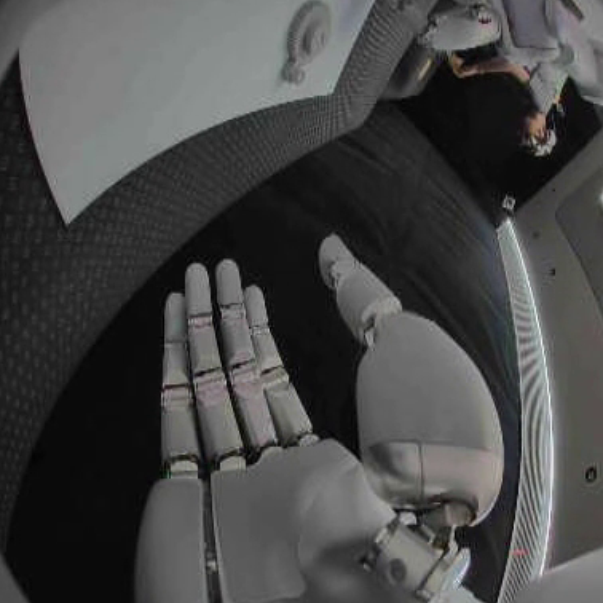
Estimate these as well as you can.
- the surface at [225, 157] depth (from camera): 22 cm
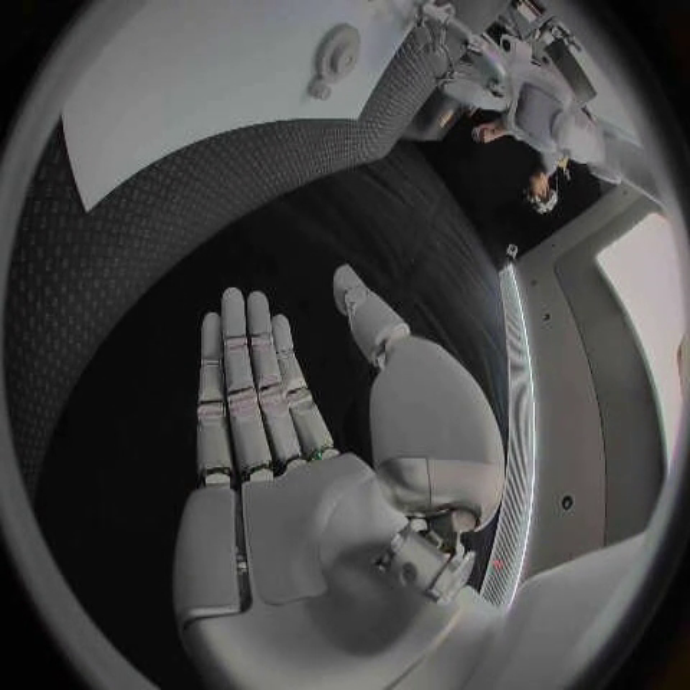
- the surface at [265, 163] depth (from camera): 20 cm
